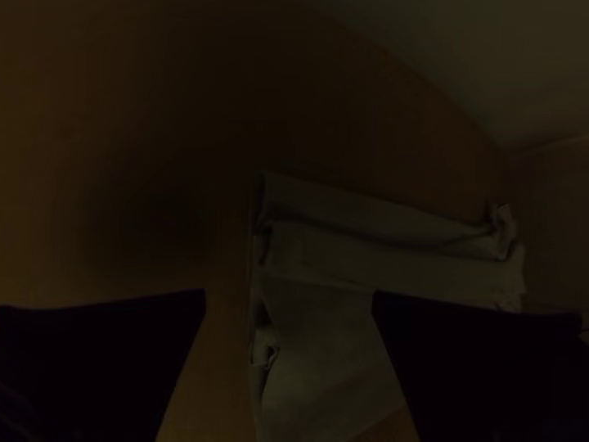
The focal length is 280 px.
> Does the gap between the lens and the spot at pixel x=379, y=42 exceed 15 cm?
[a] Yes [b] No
a
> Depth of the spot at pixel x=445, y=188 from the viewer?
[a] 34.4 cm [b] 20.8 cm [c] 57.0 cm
a
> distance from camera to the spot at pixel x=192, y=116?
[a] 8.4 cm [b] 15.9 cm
b
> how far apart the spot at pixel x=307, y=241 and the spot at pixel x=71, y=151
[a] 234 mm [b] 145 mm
b
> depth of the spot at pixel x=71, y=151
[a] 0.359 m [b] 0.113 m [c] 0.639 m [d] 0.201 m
b
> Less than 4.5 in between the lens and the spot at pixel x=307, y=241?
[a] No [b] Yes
a
